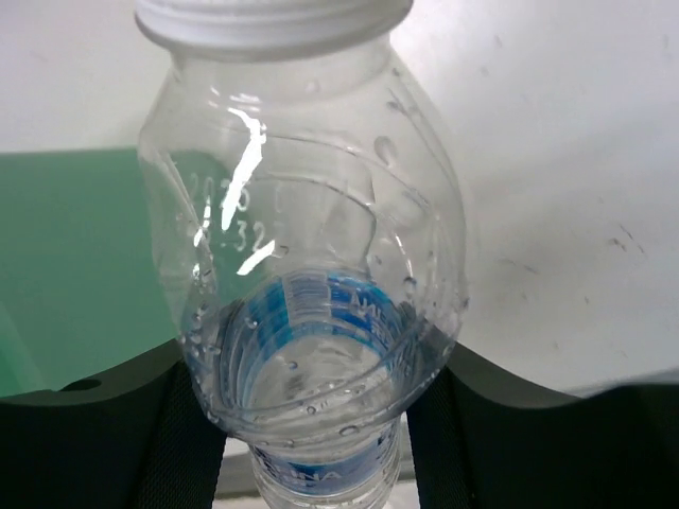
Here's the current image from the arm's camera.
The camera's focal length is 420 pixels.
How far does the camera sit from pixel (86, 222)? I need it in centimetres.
Approximately 24.9 centimetres.
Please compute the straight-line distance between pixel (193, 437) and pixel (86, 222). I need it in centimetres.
approx 20.7 centimetres
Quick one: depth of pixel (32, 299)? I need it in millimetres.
About 208 millimetres from the camera.
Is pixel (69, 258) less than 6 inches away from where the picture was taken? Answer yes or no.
no
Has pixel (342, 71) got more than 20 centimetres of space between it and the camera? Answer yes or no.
yes
